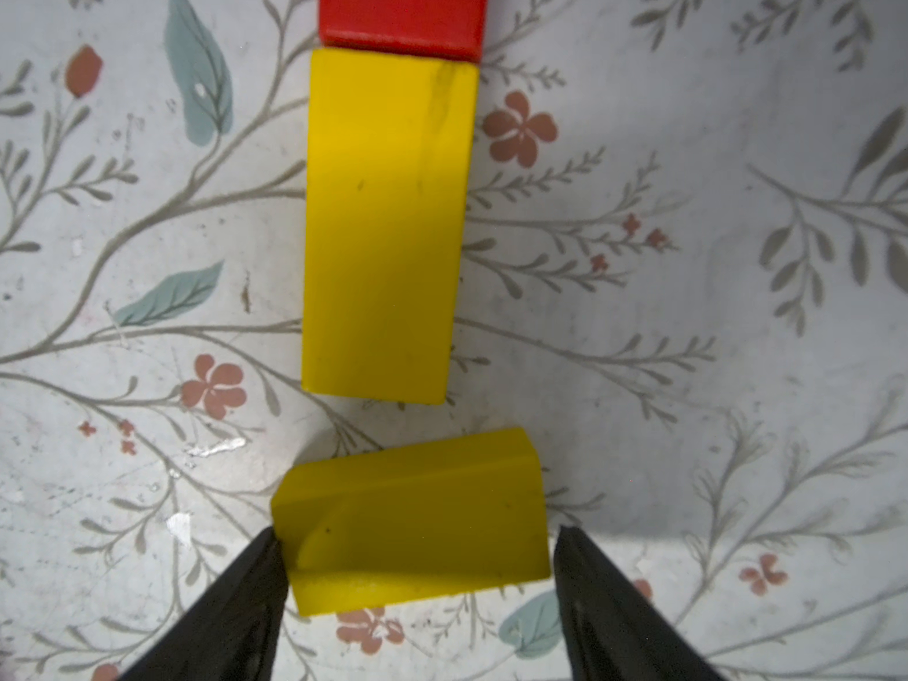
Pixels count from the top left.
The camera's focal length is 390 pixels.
TCP approach offset of the red block seen at (421, 20)	2.0 cm
the red block seen at (421, 20) vertical displacement from gripper boresight, wrist camera	10.2 cm up
the yellow block seen at (421, 520) position wrt fingertips	0.2 cm left; 1.5 cm up; 0.4 cm back
